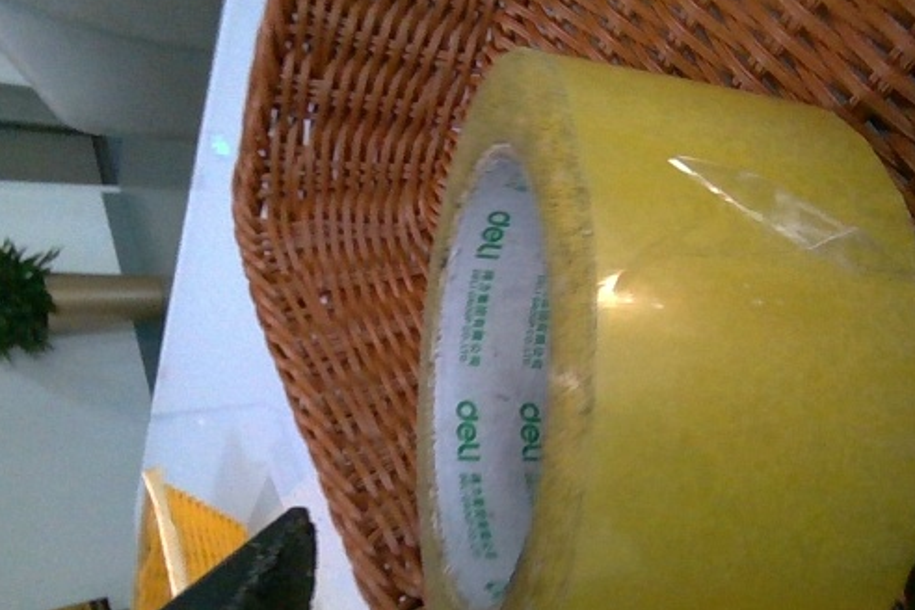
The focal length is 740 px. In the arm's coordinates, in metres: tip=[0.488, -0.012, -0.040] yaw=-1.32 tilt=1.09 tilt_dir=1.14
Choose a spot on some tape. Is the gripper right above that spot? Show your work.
Tape: at (696, 415)
Going straight down, the gripper lands at: (605, 531)
Gap right in the image ~ 0.021 m
Gap up in the image ~ 0.016 m
Image right, in the arm's axes = (cos(yaw), sin(yaw)) = (cos(-1.32), sin(-1.32)) = (0.248, -0.969)
Image up, in the arm's axes = (-sin(yaw), cos(yaw)) = (0.969, 0.248)
Move = gap right * image right + gap up * image up = 0.021 * (0.248, -0.969) + 0.016 * (0.969, 0.248) = (0.021, -0.016) m
Goal = tip + move = (0.488, -0.012) + (0.021, -0.016) = (0.509, -0.028) m
Distance to move = sqrt(0.021**2 + (-0.016)**2) = 0.026 m
Lined up (within 0.02 m)? 0.026 >= 0.02, so no
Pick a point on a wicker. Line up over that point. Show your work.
Wicker: at (882, 23)
Going straight down, the gripper lands at: (605, 531)
Gap right in the image ~ 0.008 m
Gap up in the image ~ 0.087 m
Image right, in the arm's axes = (cos(yaw), sin(yaw)) = (cos(-1.32), sin(-1.32)) = (0.248, -0.969)
Image up, in the arm's axes = (-sin(yaw), cos(yaw)) = (0.969, 0.248)
Move = gap right * image right + gap up * image up = 0.008 * (0.248, -0.969) + 0.087 * (0.969, 0.248) = (0.086, 0.014) m
Goal = tip + move = (0.488, -0.012) + (0.086, 0.014) = (0.574, 0.002) m
Distance to move = sqrt(0.086**2 + 0.014**2) = 0.087 m
Lined up already (within 0.02 m)? 0.087 >= 0.02, so no
